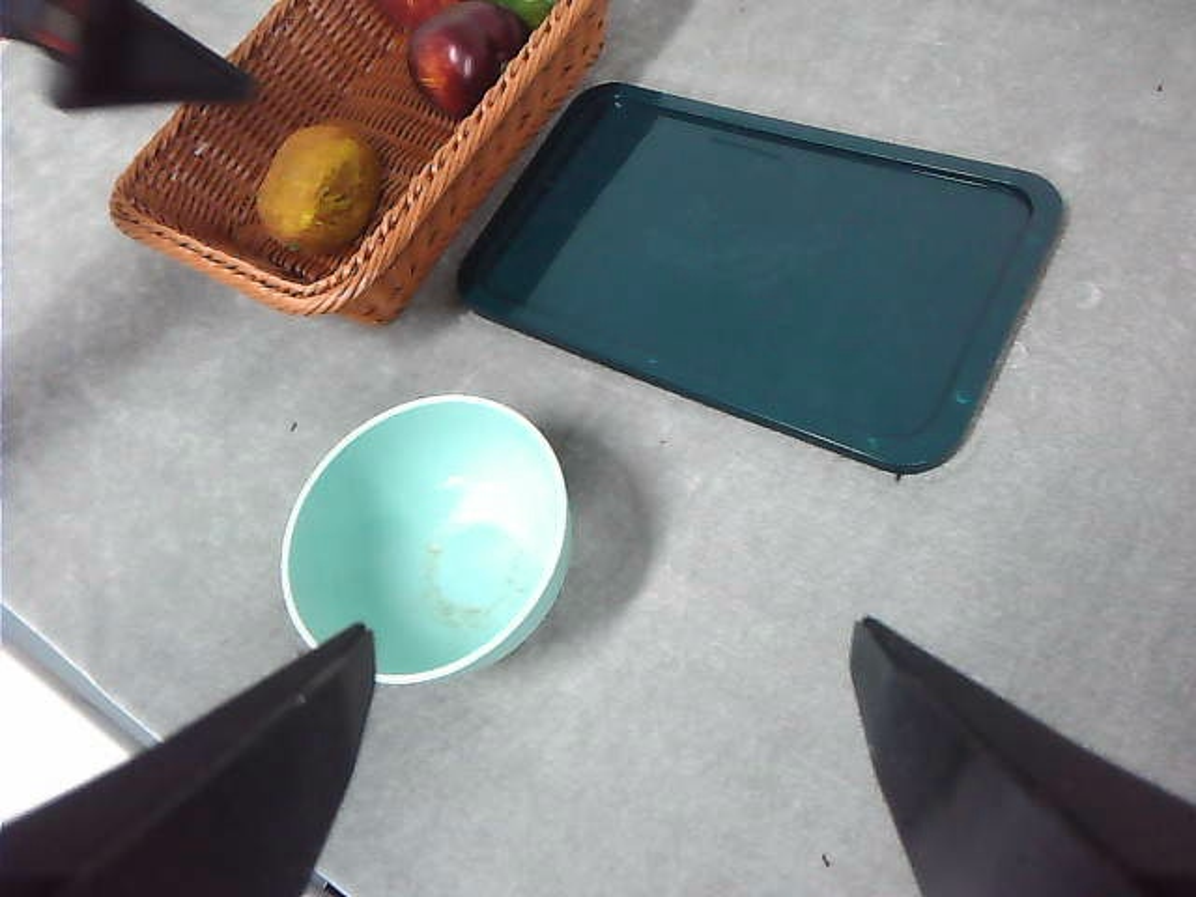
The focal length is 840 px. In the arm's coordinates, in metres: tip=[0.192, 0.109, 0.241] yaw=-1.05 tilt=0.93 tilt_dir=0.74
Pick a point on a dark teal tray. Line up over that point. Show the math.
Dark teal tray: pixel (767, 262)
Where the gripper would land: (780, 824)
Error right in the picture ≈ 0.019 m
Error up in the picture ≈ 0.251 m
Picture right, in the arm's axes = (cos(yaw), sin(yaw)) = (cos(-1.05), sin(-1.05)) = (0.498, -0.867)
Picture up, in the arm's axes = (-sin(yaw), cos(yaw)) = (0.867, 0.498)
Move = error right × picture right + error up × picture up = 0.019 × (0.498, -0.867) + 0.251 × (0.867, 0.498) = (0.227, 0.109) m
Goal = tip + move = (0.192, 0.109) + (0.227, 0.109) = (0.419, 0.218) m
Distance to move = √(0.227² + 0.109²) = 0.252 m
Lined up already (within 0.02 m)? 0.252 ≥ 0.02, so no
